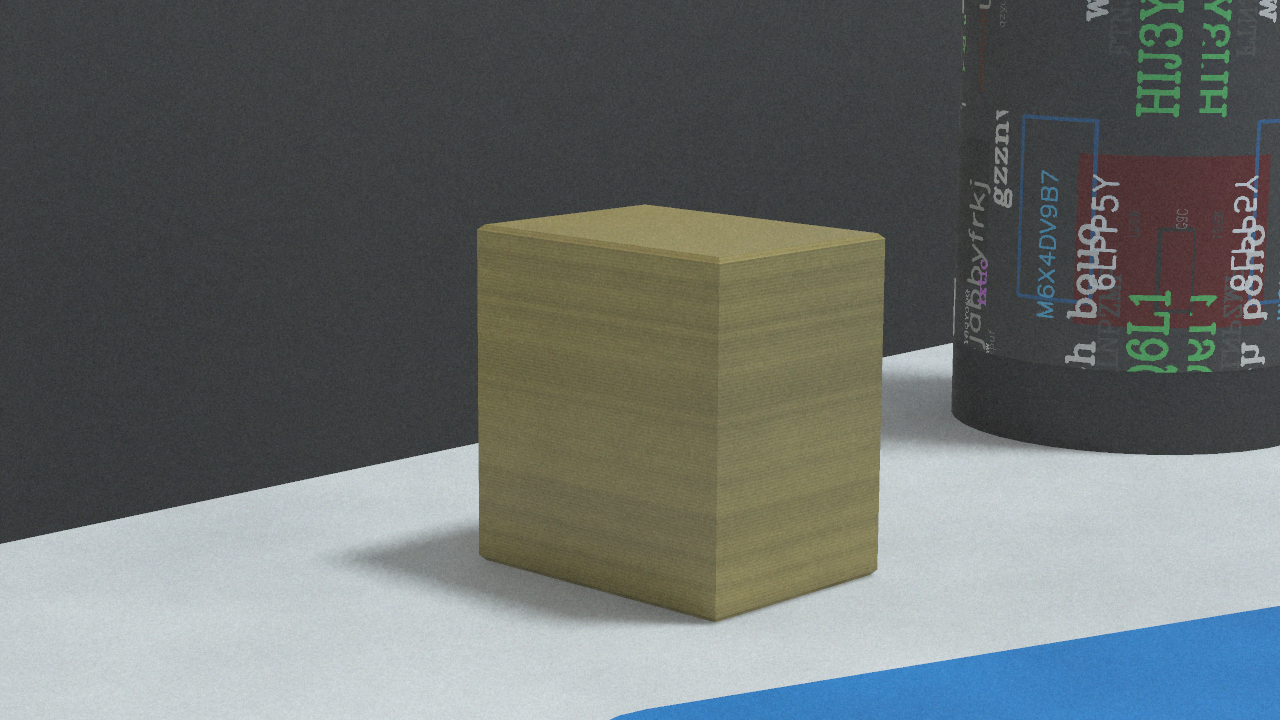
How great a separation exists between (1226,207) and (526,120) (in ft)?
0.937

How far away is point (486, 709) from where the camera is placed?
11.94 inches

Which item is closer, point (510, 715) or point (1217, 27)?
point (510, 715)

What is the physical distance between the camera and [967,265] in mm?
463

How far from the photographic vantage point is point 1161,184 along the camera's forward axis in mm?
434

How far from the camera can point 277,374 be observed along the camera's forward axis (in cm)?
63.3

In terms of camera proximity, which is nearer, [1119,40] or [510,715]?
[510,715]

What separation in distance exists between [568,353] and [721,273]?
0.032 metres

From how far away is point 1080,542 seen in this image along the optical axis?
0.383 m

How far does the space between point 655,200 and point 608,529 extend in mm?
383

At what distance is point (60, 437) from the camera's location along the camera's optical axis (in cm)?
58.7

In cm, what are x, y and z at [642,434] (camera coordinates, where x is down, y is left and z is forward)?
(1.0, 0.0, 34.4)

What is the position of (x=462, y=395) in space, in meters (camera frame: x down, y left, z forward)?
(0.010, 0.049, 0.681)

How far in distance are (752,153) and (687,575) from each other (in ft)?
1.397

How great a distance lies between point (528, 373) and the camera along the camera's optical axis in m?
0.358

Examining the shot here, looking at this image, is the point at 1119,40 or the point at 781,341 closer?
the point at 781,341

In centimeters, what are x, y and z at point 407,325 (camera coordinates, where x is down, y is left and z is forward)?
(-0.9, 6.2, 66.3)

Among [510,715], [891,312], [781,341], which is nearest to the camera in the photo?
[510,715]

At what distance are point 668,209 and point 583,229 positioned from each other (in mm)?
26

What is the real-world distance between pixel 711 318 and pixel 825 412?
28 millimetres

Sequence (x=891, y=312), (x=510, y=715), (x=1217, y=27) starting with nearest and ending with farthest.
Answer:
(x=510, y=715), (x=1217, y=27), (x=891, y=312)

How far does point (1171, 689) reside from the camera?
31.0 cm

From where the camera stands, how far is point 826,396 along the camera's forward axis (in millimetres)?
350
